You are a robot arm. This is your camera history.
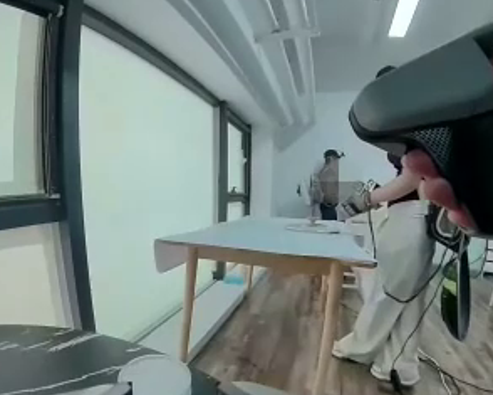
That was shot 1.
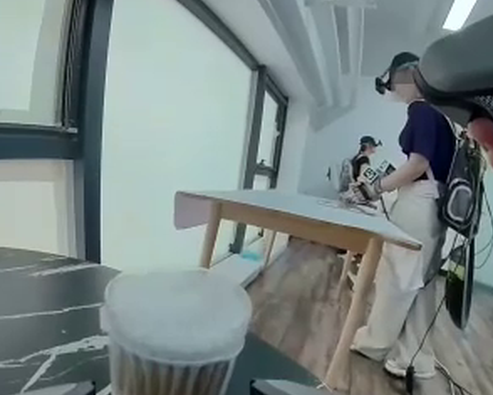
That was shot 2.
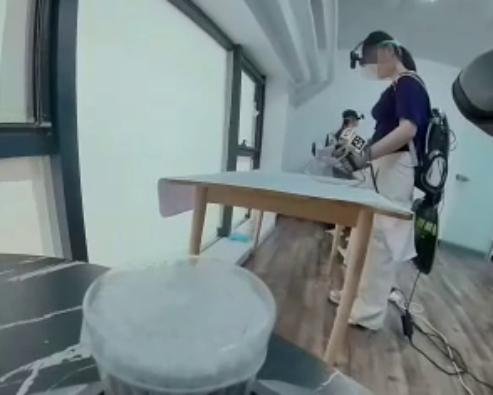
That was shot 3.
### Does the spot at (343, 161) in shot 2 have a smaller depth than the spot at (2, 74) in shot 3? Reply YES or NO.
NO.

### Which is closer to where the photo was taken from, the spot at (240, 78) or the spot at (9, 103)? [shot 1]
The spot at (9, 103).

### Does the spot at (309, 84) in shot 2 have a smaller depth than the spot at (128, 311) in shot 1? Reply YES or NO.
NO.

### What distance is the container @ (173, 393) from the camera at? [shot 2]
64 millimetres.

